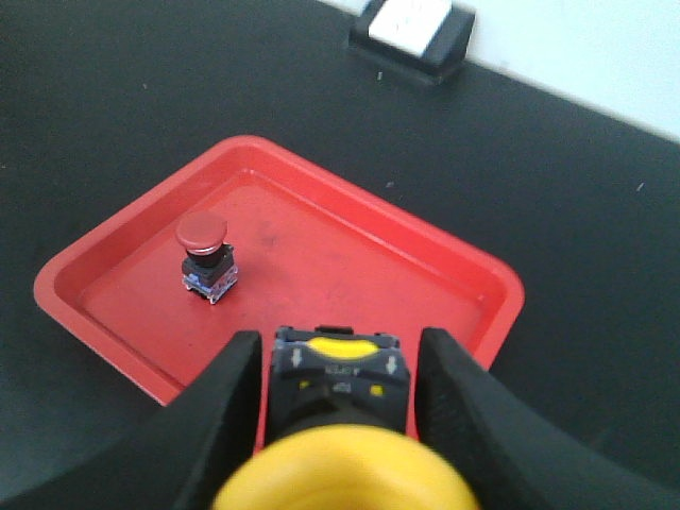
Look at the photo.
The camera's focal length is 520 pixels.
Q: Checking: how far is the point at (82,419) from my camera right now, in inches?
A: 14.9 inches
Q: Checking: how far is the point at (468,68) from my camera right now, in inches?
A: 29.2 inches
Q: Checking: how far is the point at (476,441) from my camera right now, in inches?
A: 3.1 inches
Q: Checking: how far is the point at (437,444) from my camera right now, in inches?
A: 2.9 inches
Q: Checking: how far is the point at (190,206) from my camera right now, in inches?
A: 20.3 inches
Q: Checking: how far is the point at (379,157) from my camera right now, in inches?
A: 23.4 inches
